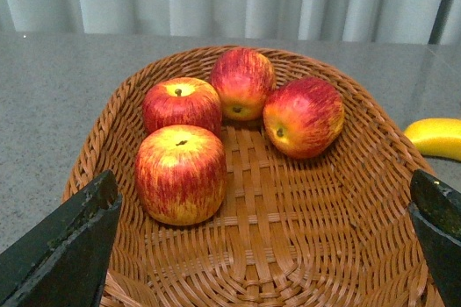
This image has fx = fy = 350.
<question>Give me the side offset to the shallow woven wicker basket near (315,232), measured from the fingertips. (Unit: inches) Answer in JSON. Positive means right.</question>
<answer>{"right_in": 2}</answer>
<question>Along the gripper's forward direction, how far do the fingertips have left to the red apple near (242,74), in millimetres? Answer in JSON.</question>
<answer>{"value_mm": 233}</answer>
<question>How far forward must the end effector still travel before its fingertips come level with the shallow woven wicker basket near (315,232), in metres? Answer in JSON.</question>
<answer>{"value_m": 0.10}</answer>
